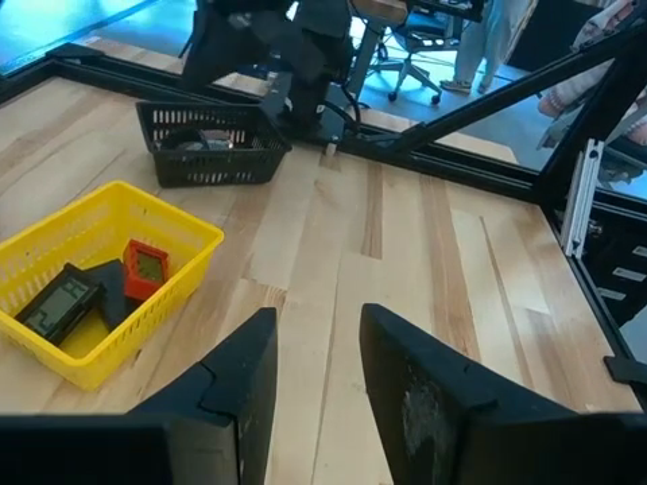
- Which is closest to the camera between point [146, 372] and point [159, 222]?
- point [146, 372]
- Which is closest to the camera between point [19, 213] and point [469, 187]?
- point [19, 213]
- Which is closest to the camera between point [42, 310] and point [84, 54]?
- point [42, 310]
